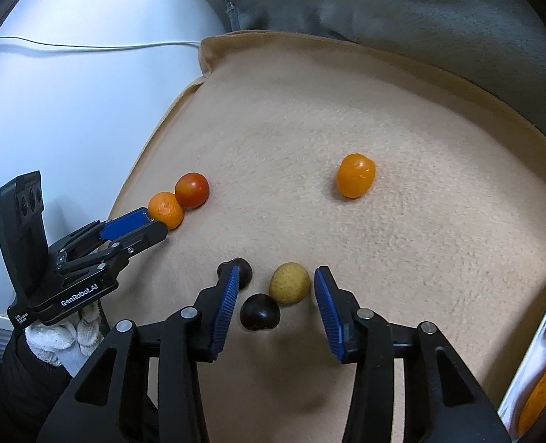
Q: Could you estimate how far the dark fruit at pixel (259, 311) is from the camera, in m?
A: Maybe 0.126 m.
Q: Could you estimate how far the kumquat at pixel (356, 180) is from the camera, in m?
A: Maybe 0.117 m.
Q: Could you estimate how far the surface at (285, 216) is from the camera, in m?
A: Maybe 0.148 m.
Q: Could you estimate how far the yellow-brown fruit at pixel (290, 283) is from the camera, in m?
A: Maybe 0.123 m.
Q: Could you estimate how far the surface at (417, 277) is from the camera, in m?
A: Maybe 0.104 m.
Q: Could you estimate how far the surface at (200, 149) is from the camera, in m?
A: Maybe 0.201 m.
